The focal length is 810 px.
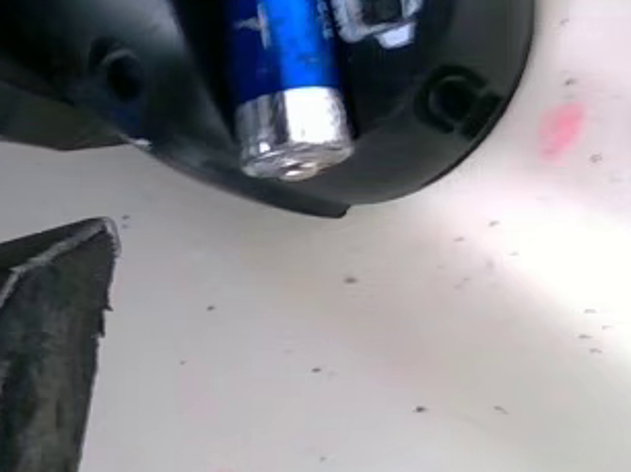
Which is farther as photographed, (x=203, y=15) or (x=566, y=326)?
(x=566, y=326)

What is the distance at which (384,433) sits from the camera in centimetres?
13.1

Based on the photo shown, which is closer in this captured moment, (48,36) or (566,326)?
(48,36)

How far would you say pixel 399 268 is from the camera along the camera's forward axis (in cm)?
12.7

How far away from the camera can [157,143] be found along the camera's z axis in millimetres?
106

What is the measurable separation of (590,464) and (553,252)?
0.109ft

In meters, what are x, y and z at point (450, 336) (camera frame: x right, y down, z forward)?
(0.021, 0.016, 0.127)

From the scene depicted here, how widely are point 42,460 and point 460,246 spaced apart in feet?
0.233

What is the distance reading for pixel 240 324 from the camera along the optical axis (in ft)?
0.432

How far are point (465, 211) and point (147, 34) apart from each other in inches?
2.14

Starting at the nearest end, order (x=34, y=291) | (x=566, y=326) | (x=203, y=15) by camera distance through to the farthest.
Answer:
1. (x=34, y=291)
2. (x=203, y=15)
3. (x=566, y=326)

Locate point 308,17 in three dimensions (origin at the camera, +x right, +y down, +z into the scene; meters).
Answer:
(-0.001, -0.027, 0.099)

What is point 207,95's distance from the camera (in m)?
0.101

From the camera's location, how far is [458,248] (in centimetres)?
12.4

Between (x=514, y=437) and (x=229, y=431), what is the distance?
0.046 meters

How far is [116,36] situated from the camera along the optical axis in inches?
3.92

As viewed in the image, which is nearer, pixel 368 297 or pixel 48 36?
pixel 48 36

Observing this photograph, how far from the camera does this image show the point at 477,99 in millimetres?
109

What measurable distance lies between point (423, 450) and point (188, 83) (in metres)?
0.070

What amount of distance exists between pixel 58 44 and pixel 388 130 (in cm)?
4.4

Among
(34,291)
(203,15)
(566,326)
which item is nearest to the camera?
(34,291)

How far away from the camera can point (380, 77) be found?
4.09 inches

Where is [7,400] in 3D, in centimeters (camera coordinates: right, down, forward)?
(-2.6, 1.4, 6.8)
